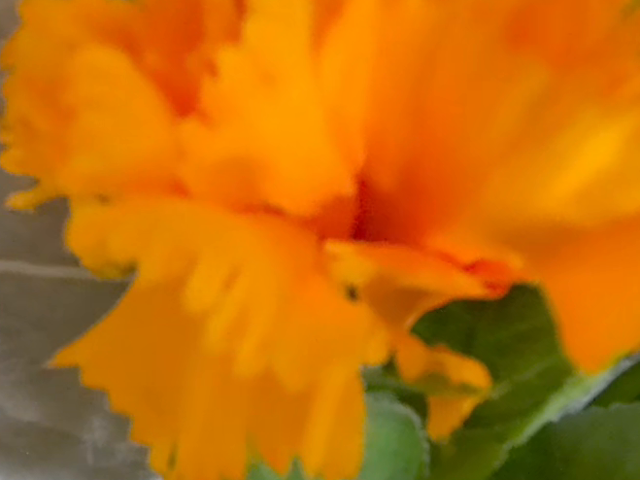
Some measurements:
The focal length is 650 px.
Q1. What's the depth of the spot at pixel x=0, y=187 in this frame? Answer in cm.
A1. 8.4 cm.

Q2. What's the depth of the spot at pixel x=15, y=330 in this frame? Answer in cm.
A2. 9.0 cm.

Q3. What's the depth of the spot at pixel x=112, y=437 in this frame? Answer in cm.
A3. 10.2 cm.

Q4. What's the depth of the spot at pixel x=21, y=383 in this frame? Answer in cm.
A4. 9.2 cm.

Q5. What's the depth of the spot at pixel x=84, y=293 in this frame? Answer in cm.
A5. 9.3 cm.

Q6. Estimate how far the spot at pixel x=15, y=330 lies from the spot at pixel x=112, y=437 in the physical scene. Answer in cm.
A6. 2.4 cm.

